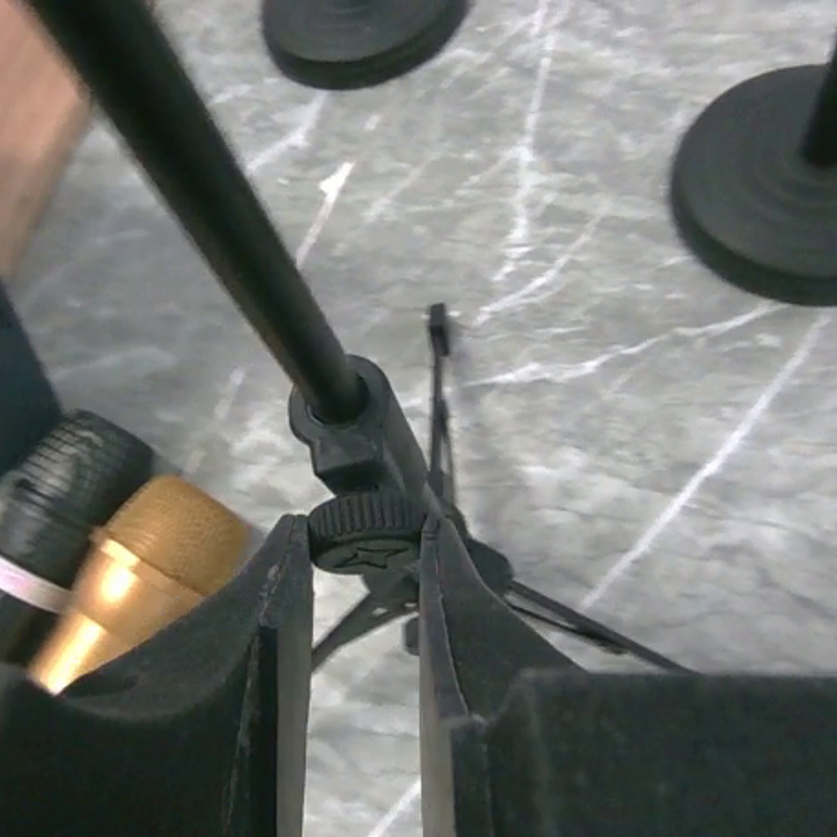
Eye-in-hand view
How far from the tips of my gripper is the gold microphone?
Answer: It's 14 cm.
